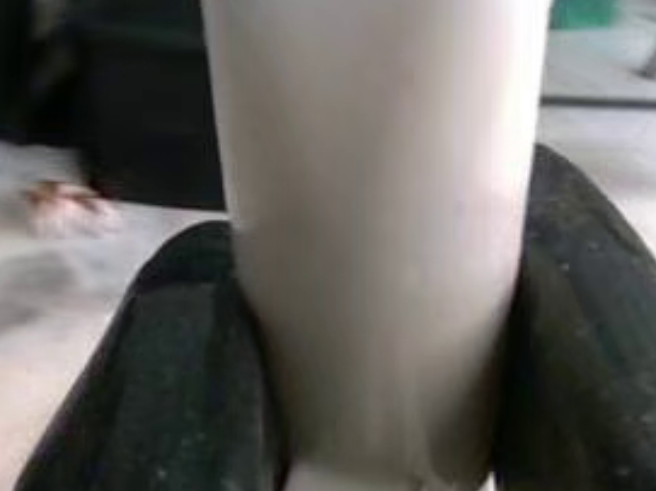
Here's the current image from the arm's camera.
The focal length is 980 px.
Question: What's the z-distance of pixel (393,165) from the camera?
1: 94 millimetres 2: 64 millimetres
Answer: 2

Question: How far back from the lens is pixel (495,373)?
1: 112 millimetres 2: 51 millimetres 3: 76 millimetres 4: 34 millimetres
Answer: 3

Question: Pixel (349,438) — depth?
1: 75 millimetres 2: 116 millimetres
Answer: 1

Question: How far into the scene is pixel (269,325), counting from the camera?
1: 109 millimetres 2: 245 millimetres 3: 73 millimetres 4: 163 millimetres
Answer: 3

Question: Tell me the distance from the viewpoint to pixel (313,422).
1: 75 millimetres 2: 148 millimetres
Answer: 1

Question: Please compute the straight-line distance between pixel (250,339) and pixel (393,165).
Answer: 17 millimetres

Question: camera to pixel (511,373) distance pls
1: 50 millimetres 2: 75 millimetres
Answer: 2

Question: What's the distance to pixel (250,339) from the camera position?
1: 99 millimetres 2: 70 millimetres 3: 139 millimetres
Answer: 2

